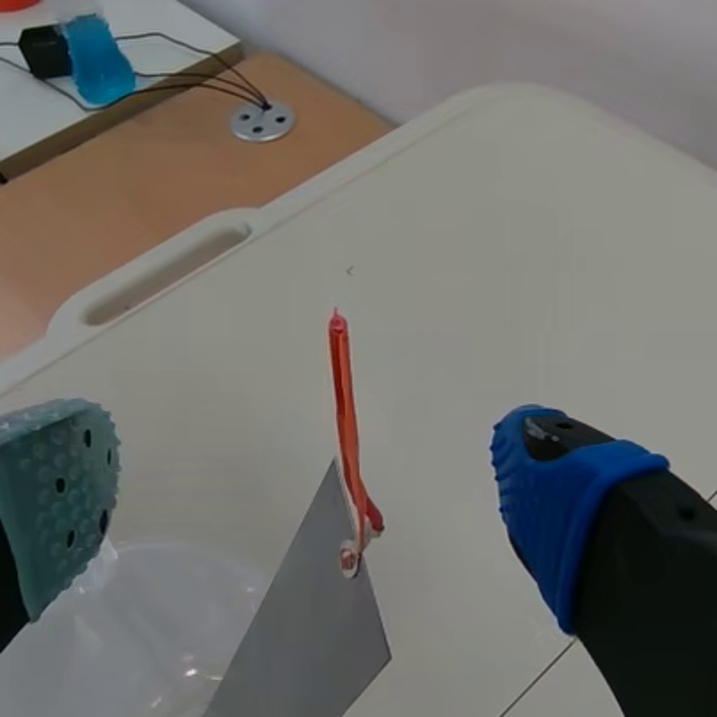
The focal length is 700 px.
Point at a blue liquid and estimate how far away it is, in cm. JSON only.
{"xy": [100, 68], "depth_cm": 79.4}
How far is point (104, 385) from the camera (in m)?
0.33
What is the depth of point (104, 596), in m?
0.27
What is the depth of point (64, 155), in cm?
77.6
